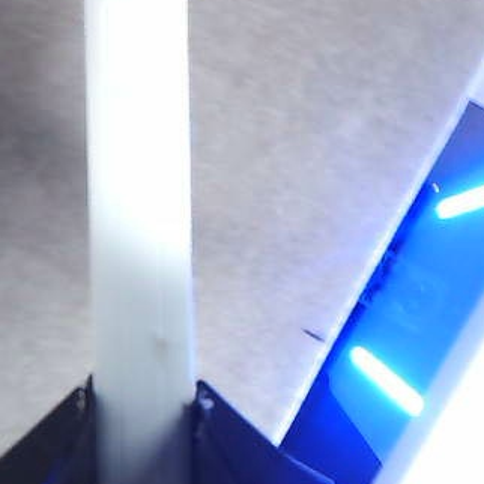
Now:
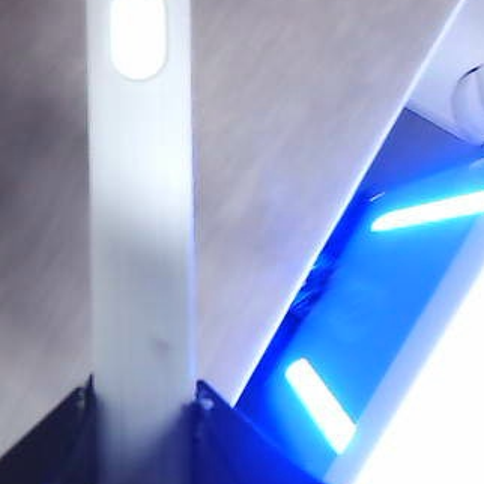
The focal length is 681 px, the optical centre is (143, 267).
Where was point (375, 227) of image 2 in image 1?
[436, 213]
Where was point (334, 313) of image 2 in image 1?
[397, 299]
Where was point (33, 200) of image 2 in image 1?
hidden
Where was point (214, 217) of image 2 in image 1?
[325, 136]
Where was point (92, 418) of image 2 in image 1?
on the gripper
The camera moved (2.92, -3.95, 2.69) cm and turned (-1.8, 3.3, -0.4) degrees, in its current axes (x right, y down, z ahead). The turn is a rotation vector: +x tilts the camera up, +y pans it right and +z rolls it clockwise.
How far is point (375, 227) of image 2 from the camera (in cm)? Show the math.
In image 1: (436, 213)
Lens distortion: small
Corrected for the turn = (436, 213) rotated by (1.8, -3.3, 0.4) degrees = (392, 195)
Shift in y = 195 - 227 = -32 px
Pixels from centre = 195 - 267 = -72 px
Depth = (focal length * move down - pixels from centre * move ahead) / shift = (681 * (-3.95) - (-72) * 2.69) / (-32) = (-2689.95 - (-193.68)) / (-32) = -2496.27 / (-32) = 78.0 cm
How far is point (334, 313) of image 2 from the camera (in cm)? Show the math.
In image 1: (397, 299)
Lens distortion: small
Corrected for the turn = (397, 299) rotated by (1.8, -3.3, 0.4) degrees = (353, 279)
Shift in y = 279 - 313 = -34 px
Pixels from centre = 279 - 267 = 12 px
Depth = (focal length * move down - pixels from centre * move ahead) / shift = (681 * (-3.95) - 12 * 2.69) / (-34) = (-2689.95 - 32.28) / (-34) = -2722.23 / (-34) = 80.1 cm
